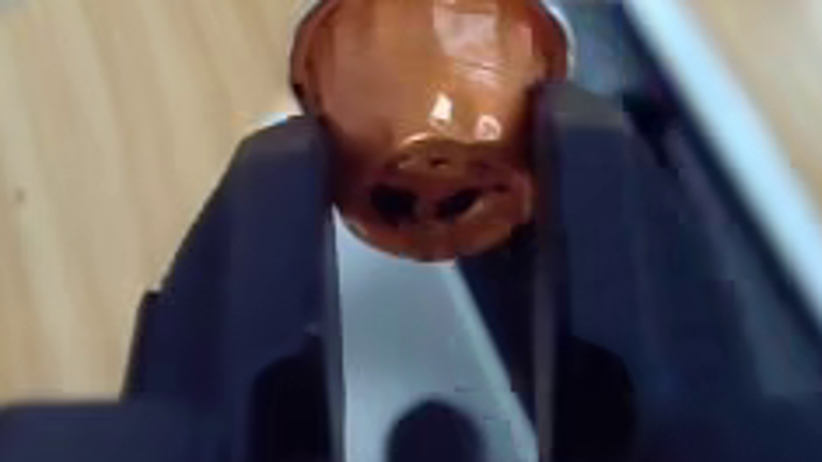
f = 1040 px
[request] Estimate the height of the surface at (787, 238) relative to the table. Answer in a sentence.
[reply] Measured up from the table, the surface at (787, 238) is at 8.4 inches.
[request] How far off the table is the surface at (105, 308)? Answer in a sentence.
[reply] Measured up from the table, the surface at (105, 308) is at 0.0 inches.
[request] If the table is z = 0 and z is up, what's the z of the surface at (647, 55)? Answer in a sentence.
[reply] Measured up from the table, the surface at (647, 55) is at 8.4 inches.
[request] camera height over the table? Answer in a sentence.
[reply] The camera is 14.2 inches above the table.
